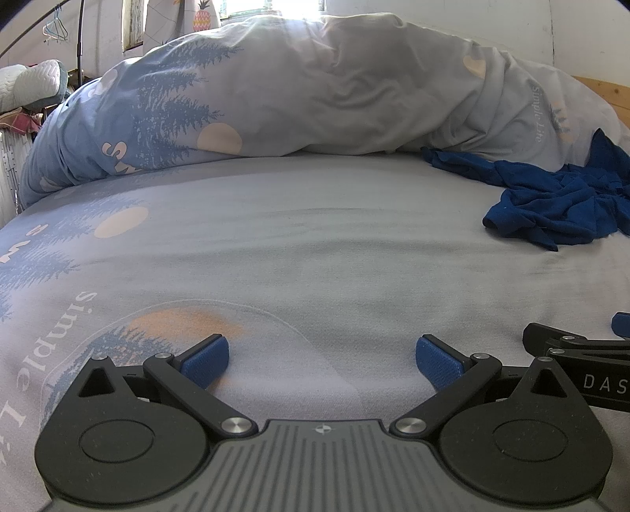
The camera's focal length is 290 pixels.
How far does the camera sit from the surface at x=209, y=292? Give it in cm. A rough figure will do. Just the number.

18

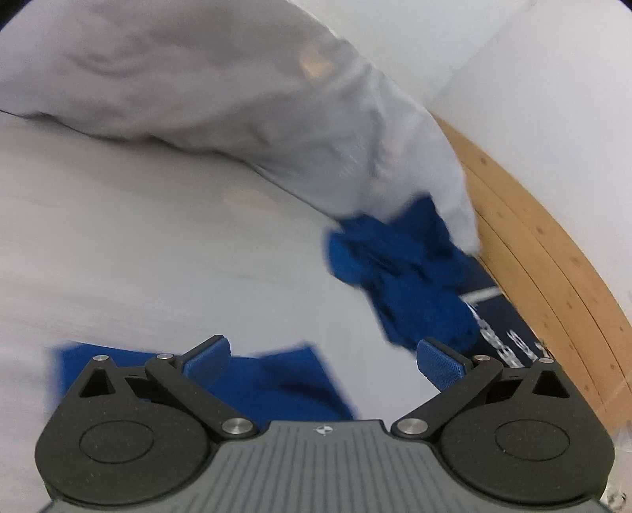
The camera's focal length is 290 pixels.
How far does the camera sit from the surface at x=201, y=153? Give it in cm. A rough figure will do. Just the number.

38

